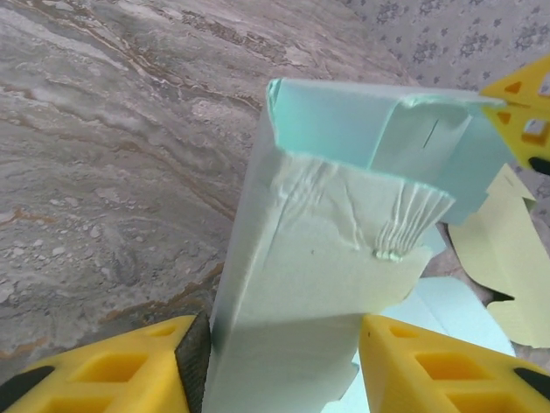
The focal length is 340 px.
What's the distance to the box at (316, 284) from the camera position? Use centimetres. Answer in JSON.
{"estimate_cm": 7.9}
Which is further off, pixel (449, 74) or pixel (185, 385)? Answer in JSON.
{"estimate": "pixel (449, 74)"}
Camera-wise, pixel (260, 389) or pixel (385, 178), which is closer? Answer in JSON.
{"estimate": "pixel (385, 178)"}
I'm trying to figure out if pixel (480, 370) or pixel (288, 368) is closer to the camera. Which? Answer in JSON.
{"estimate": "pixel (480, 370)"}
